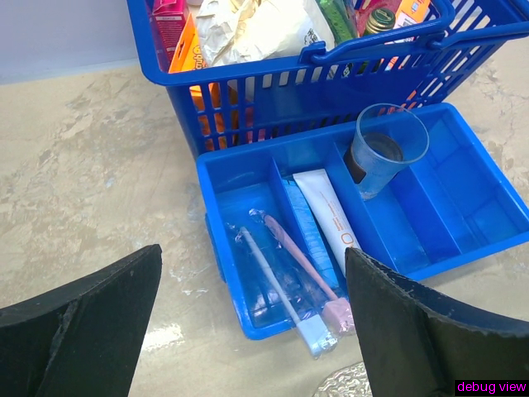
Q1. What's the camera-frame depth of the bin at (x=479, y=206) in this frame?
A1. 414 mm

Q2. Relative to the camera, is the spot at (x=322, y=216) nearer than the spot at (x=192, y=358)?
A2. No

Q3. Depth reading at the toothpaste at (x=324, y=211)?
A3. 401 mm

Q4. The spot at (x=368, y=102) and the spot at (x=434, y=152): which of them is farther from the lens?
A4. The spot at (x=434, y=152)

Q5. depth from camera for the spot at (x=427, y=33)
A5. 278 mm

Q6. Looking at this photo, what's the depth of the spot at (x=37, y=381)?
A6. 68 mm

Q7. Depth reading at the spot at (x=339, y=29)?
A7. 378 mm

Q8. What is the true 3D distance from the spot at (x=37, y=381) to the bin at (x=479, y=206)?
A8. 473 mm

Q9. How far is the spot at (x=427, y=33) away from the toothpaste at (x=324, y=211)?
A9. 213 mm

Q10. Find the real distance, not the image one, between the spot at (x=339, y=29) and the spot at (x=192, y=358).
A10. 407 mm

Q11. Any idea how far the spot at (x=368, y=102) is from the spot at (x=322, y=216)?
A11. 145 mm

